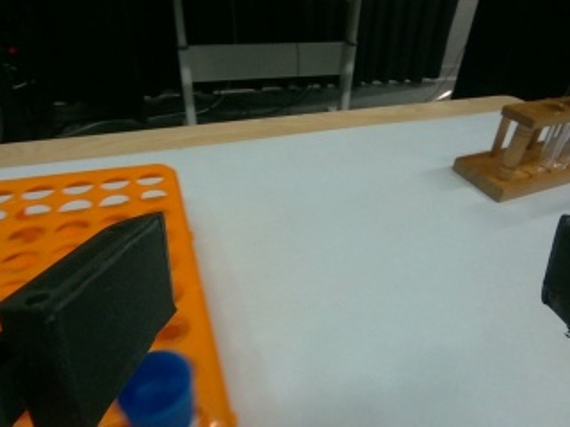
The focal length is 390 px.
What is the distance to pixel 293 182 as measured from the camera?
37.3cm

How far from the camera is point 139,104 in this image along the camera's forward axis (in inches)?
63.35

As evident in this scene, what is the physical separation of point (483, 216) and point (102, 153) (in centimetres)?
39.9

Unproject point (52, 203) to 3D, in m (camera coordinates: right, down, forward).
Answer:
(-0.144, -0.006, 0.255)

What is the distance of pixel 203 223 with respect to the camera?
319 millimetres

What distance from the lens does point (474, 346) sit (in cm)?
22.8

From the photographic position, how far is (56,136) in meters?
1.755

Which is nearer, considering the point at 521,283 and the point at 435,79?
the point at 521,283

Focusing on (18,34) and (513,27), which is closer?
(513,27)

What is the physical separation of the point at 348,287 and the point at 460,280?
0.278 feet

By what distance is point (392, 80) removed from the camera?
99.41 inches

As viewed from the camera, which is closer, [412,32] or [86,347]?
[86,347]

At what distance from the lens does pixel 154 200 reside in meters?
0.262

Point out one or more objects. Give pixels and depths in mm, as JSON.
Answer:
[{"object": "orange tube rack", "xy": [57, 214], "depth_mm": 246}, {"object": "wooden rack", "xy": [556, 145], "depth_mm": 370}]

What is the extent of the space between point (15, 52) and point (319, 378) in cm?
202.6

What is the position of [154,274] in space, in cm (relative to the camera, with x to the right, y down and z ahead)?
(-2.7, 1.3, 8.3)

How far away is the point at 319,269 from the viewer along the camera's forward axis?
279 millimetres

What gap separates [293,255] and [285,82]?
2.154 meters
